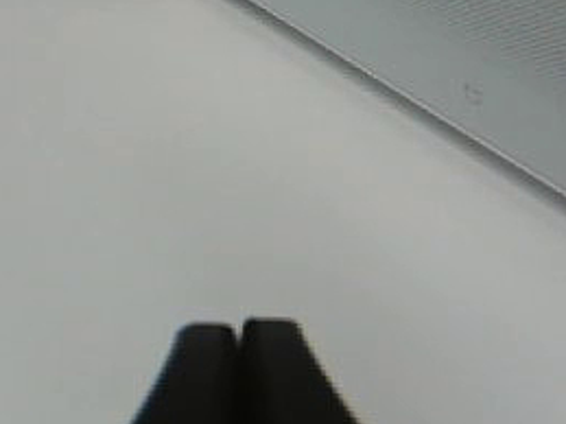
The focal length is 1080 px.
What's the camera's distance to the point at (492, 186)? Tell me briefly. Roughly 45.4 cm.
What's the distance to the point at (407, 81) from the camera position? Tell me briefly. 47.0 cm.
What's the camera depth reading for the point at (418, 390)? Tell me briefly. 40.0 cm or so.
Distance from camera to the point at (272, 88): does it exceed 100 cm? No.
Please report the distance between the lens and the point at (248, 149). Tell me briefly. 47.8 cm, roughly.
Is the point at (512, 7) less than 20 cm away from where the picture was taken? No.
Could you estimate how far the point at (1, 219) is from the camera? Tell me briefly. It's about 46.5 cm away.
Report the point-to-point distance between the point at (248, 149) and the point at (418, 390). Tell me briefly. Roughly 13.6 cm in a straight line.
